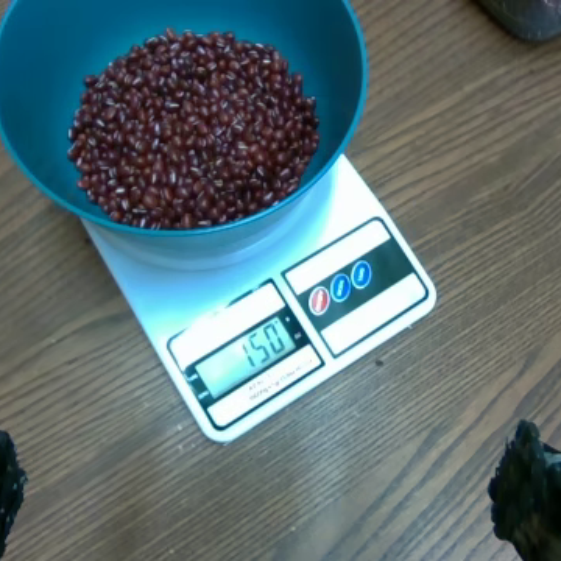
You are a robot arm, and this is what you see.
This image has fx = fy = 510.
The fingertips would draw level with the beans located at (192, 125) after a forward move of 20.9 cm.
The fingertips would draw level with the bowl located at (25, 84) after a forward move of 18.5 cm.
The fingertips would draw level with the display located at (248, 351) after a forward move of 15.9 cm.
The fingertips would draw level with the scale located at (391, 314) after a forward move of 17.7 cm.
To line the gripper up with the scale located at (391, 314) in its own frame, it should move 6.9 cm to the right and 6.9 cm down.
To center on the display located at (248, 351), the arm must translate left.
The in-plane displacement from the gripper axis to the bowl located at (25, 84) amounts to 11.6 cm to the left and 5.1 cm up.
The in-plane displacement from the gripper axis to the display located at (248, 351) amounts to 1.1 cm to the left and 8.2 cm down.
